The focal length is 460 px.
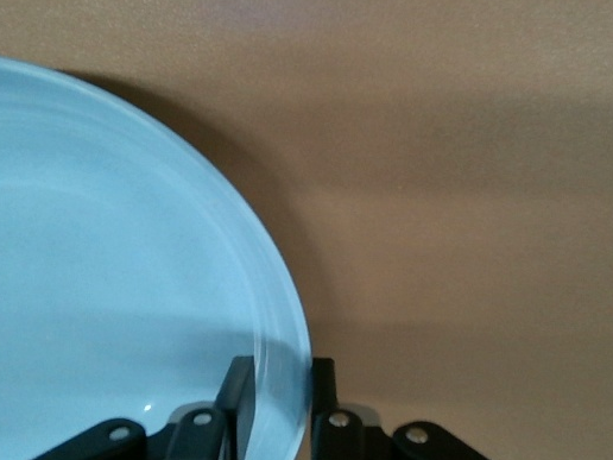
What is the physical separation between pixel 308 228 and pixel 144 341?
74mm

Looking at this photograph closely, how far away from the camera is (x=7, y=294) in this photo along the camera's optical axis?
0.547 ft

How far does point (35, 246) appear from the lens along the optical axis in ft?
0.526

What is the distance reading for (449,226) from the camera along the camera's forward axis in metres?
0.160

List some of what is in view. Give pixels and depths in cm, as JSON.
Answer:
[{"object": "blue plate", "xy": [88, 290], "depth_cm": 16.5}]

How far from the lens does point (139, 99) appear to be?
149mm

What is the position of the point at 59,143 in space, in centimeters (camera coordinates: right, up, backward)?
(-7.8, 2.8, -14.6)

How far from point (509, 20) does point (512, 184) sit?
5.2 centimetres

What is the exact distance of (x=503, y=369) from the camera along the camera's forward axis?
6.99 inches

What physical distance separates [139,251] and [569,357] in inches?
6.51

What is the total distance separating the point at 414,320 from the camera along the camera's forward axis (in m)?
0.172

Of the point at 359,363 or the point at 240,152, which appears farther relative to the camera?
the point at 359,363

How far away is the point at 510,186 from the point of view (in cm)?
15.5

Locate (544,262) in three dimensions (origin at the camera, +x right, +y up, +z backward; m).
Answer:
(0.086, -0.012, -0.163)

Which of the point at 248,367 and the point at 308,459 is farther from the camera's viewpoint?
the point at 308,459

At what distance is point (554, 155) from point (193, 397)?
156 mm

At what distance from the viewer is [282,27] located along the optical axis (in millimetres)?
141
